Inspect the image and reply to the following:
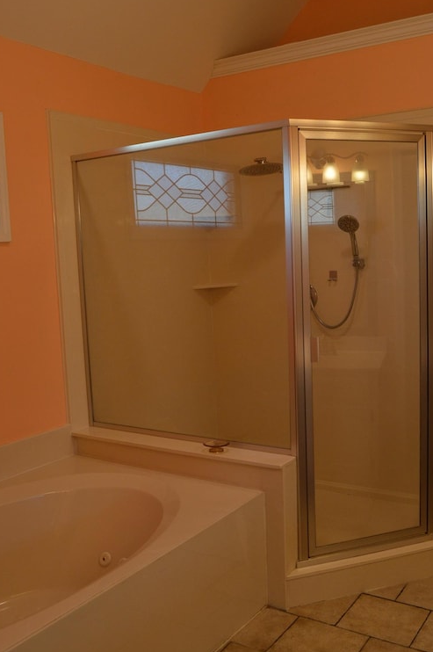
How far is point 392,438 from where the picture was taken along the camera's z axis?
9.95 feet

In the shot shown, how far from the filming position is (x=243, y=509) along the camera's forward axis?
2602 millimetres

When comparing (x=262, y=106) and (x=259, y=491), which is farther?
(x=262, y=106)

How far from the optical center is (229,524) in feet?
8.27

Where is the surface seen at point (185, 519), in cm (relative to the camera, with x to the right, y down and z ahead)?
(-11, 69, 247)

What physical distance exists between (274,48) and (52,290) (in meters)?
1.76

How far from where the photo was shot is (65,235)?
316 centimetres

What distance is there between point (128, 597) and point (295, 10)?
3.29 metres

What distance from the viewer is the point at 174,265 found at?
11.0 feet

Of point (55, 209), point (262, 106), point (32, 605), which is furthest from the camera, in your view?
point (262, 106)

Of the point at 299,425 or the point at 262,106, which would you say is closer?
the point at 299,425

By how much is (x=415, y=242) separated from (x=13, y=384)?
1.80 metres

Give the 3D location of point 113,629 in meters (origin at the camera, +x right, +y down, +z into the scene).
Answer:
(-0.30, 0.88, 2.01)

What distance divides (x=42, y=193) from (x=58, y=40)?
665 mm

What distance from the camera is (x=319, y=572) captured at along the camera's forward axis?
2.72 m

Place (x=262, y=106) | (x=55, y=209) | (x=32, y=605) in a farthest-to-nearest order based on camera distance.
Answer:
(x=262, y=106) → (x=55, y=209) → (x=32, y=605)

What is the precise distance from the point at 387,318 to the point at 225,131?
1046 mm

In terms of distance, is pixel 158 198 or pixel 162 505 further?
pixel 158 198

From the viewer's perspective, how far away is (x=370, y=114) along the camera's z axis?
11.4ft

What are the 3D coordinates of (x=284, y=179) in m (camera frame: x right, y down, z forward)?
(0.26, -0.57, 2.70)

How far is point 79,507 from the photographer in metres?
2.81

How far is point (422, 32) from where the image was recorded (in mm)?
3253

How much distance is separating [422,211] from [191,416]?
4.49 feet
